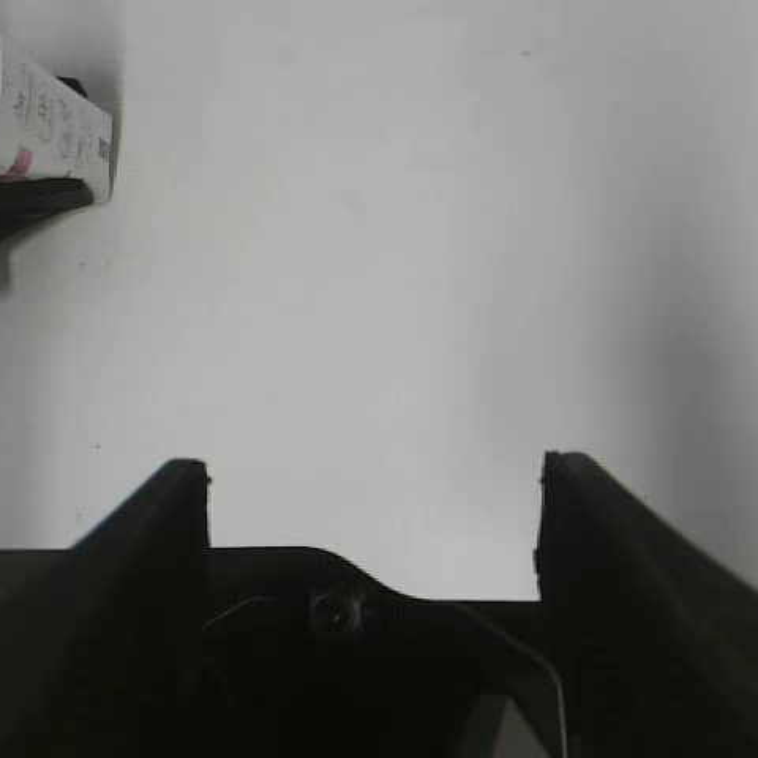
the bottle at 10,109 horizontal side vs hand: Left
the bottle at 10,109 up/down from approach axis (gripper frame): 0.025m up
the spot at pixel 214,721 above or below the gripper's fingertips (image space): Below
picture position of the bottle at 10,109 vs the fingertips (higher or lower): Higher
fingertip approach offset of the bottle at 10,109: 0.282m
